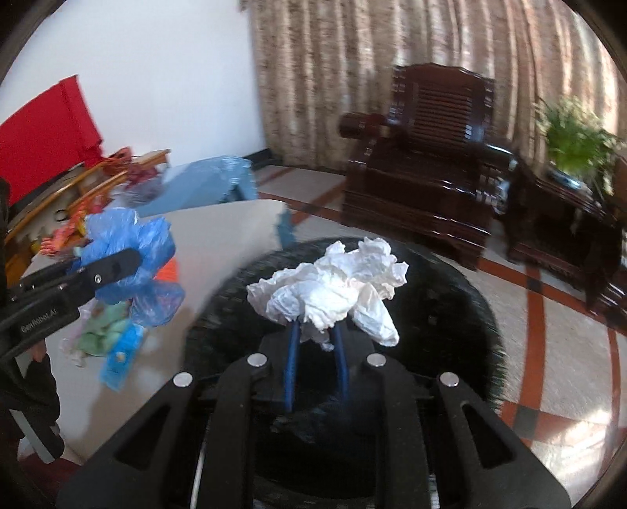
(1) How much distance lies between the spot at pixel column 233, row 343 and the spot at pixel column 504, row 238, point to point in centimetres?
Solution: 153
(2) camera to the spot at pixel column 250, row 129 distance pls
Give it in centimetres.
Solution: 227
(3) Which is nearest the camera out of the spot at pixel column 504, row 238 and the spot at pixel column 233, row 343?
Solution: spot at pixel column 233, row 343
